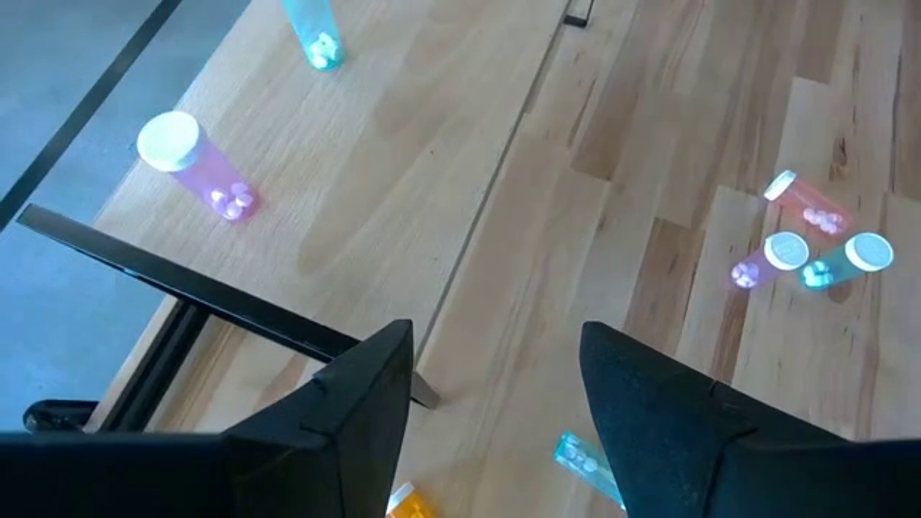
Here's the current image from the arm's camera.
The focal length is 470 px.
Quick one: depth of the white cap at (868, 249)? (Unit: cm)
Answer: 31.1 centimetres from the camera.
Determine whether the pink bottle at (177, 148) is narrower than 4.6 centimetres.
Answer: Yes.
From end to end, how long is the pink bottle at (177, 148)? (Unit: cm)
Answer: I'd put the pink bottle at (177, 148) at 6.4 centimetres.
